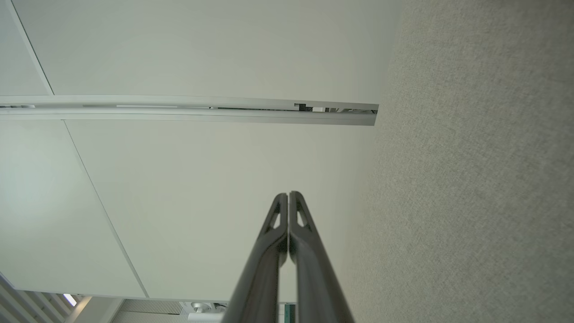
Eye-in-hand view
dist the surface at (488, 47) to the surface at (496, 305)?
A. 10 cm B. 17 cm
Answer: B
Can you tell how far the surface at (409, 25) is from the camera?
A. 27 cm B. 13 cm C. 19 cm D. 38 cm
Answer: A
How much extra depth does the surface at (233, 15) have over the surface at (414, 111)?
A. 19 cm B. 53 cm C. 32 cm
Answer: C
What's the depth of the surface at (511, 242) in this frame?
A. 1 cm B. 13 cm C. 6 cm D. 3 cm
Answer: B
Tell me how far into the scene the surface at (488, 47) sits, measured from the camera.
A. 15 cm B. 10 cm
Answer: A
